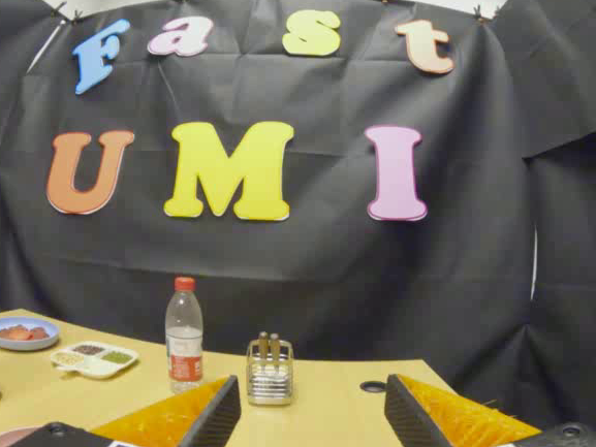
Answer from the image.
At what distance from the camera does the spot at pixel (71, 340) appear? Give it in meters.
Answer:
0.629 meters
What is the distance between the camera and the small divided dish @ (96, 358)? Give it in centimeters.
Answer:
52.4 centimeters
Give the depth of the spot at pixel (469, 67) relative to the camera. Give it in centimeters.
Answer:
87.5 centimeters
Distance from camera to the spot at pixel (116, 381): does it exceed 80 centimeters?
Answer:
no
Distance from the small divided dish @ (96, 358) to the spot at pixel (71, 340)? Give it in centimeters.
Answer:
18.8 centimeters
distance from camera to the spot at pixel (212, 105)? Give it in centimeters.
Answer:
91.1 centimeters
